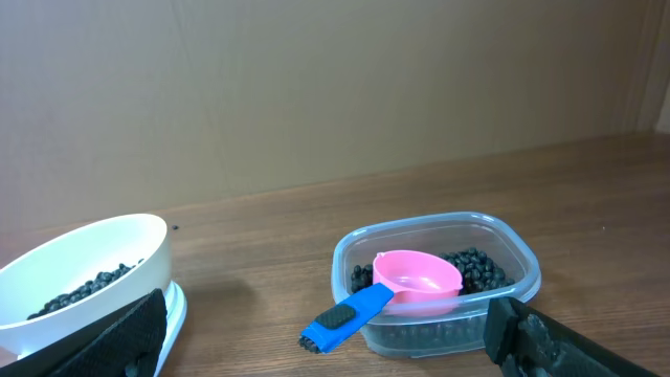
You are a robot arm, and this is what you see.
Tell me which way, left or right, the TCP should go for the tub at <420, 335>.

Right, that's it.

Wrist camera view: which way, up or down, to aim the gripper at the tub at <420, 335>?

The gripper should go down.

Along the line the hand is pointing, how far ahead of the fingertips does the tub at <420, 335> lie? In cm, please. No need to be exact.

11 cm from the fingertips.

